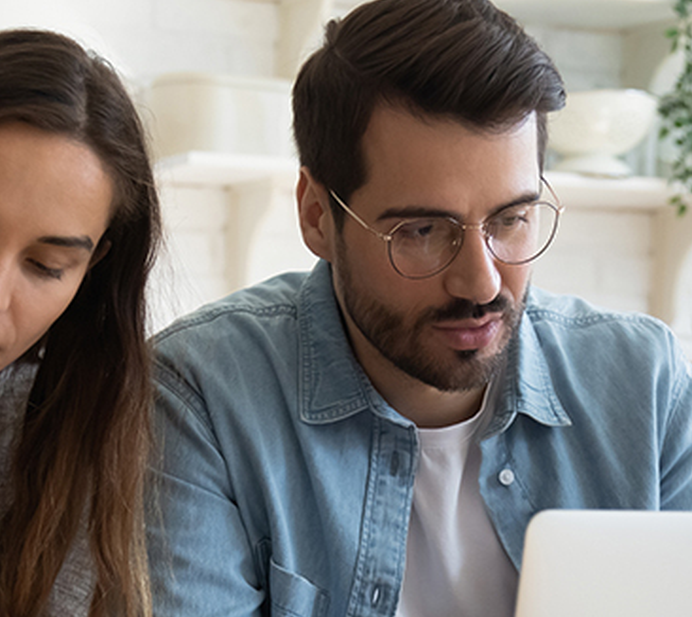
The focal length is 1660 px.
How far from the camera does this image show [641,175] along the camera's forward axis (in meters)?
3.34

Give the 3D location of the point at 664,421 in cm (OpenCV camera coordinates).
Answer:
(32, 11, 166)

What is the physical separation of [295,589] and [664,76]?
6.68 ft

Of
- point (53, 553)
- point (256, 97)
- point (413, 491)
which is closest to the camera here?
point (53, 553)

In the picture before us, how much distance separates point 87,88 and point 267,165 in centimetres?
152

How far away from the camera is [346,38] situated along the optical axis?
1.64 metres

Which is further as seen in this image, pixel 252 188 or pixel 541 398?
pixel 252 188

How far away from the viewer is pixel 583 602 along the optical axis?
91 cm

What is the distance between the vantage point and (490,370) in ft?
5.11

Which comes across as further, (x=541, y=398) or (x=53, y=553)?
(x=541, y=398)

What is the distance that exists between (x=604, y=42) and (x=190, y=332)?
6.65 ft

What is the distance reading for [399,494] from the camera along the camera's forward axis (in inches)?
61.8

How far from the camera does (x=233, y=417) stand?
1.55 metres

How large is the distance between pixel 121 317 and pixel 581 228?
6.77ft

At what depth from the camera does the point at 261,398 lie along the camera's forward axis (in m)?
1.58

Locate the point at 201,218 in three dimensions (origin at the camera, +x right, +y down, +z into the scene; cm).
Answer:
(-27, -17, 314)

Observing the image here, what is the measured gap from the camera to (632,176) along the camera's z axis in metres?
3.26

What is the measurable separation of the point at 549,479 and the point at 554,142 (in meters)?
1.64

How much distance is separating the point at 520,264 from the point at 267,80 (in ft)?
4.93

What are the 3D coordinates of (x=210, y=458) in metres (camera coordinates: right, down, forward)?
(-0.12, 0.14, 1.52)

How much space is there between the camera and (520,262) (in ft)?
5.06

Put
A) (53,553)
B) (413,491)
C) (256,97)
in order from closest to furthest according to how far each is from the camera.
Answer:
1. (53,553)
2. (413,491)
3. (256,97)
